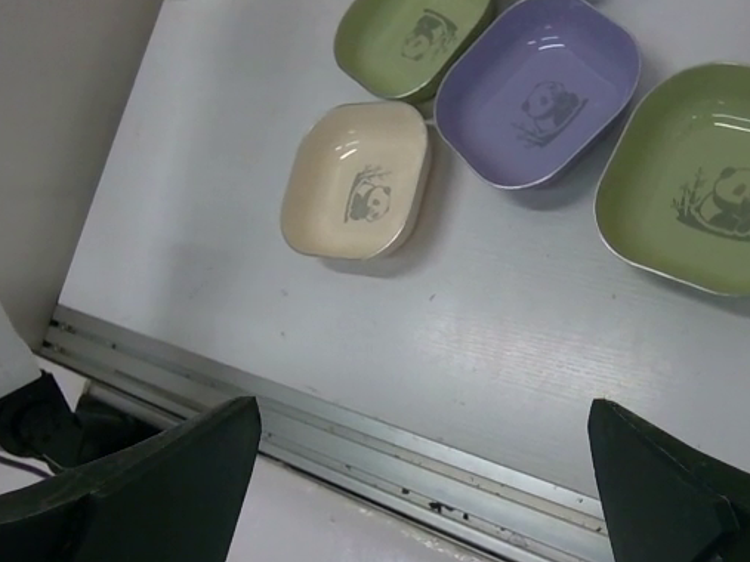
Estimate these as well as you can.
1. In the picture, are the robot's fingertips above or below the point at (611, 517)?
Above
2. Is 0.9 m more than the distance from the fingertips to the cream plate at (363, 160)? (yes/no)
Yes
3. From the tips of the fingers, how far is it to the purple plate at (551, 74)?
Approximately 39.8 cm
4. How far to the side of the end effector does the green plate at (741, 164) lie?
Right: 20.0 cm
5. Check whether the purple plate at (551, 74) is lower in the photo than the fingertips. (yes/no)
No
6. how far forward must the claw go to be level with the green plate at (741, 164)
Approximately 25.1 cm
